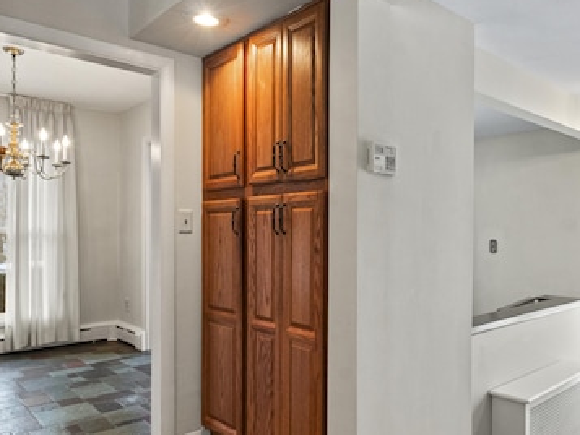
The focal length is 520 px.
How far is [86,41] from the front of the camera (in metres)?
2.67

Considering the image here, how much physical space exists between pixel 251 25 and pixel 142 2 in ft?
1.77

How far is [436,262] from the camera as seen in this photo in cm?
229

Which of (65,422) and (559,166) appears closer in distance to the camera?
(65,422)

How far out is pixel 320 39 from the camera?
2.16 metres

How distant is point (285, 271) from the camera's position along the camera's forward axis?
7.68ft

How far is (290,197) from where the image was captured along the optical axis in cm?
233

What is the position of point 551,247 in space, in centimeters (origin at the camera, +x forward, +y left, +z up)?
(477, -259, -30)

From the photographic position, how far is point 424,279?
223 cm

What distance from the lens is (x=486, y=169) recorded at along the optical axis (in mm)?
5393

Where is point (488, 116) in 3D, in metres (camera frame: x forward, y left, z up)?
(4.54, -1.83, 0.94)

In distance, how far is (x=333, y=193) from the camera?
2.05 meters

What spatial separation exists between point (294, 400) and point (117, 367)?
2.99 meters

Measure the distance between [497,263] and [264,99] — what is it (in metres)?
3.75

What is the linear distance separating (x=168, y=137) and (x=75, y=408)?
203cm

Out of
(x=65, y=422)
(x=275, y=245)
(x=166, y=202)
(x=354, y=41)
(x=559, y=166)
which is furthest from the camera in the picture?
(x=559, y=166)

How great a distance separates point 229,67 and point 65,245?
381cm

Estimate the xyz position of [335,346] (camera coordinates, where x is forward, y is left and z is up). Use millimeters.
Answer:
(2027, -186, -508)

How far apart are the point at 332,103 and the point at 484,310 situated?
4167mm

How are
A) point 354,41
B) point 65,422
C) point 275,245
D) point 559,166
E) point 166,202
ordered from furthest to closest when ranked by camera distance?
point 559,166 > point 65,422 > point 166,202 > point 275,245 > point 354,41

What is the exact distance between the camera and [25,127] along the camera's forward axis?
562 centimetres

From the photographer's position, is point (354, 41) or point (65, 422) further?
point (65, 422)
